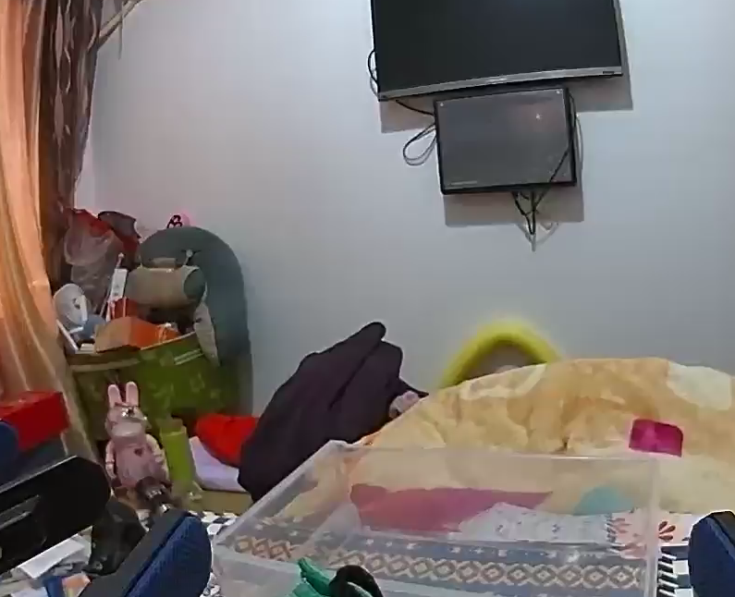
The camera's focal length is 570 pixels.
Input: So how far away from us is point (210, 266) in this picture (feet)? Digits only.
Output: 6.4
Input: Find the distance between point (170, 435) and the camera. Give it in feet. Digits only.
Output: 3.9
Input: What is the depth value of point (663, 106) (feet)? Digits only.
Output: 4.7
Input: Quick one: depth of point (286, 188) (feet)? Digits only.
Output: 6.3
Input: Tell me how much more distant point (679, 276) is than point (466, 489). Give it in feet. Digits only.
Output: 3.5
Input: In this picture, how far from the camera is point (253, 173) (feet)? Digits only.
Output: 6.4
